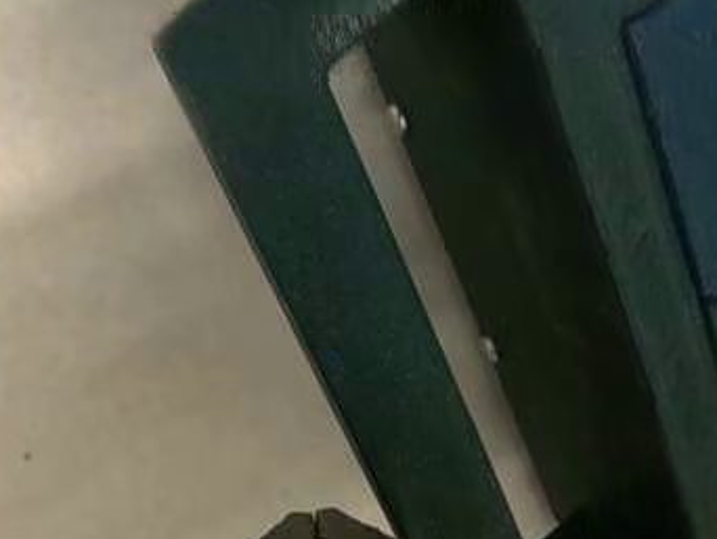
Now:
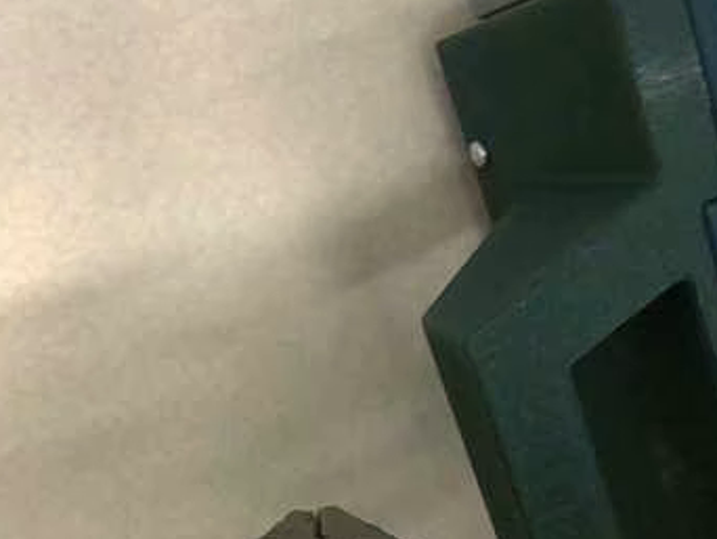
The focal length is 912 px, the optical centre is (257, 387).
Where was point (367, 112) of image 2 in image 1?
out of view
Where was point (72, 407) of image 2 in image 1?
out of view
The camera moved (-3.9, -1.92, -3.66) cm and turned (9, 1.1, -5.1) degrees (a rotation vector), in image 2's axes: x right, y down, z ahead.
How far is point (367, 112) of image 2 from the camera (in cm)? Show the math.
In image 1: out of view, so can't triangulate
Depth: about 21.6 cm
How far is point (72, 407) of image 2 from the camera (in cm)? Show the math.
In image 1: out of view, so can't triangulate
Depth: about 22.1 cm
